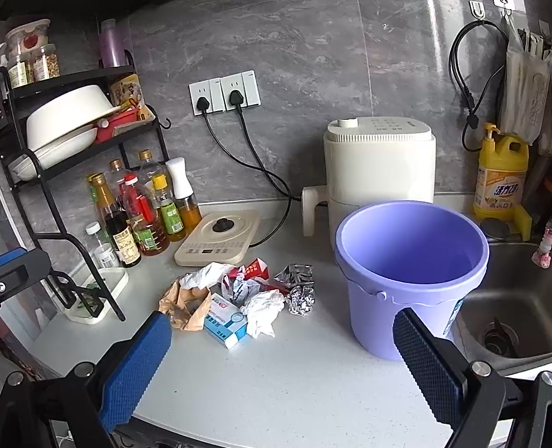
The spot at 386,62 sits 514 mm from the camera.
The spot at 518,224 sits 495 mm from the camera.
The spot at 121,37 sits 532 mm from the camera.
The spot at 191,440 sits 291 mm from the camera.
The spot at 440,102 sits 525 mm from the camera.
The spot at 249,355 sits 388 mm from the camera.
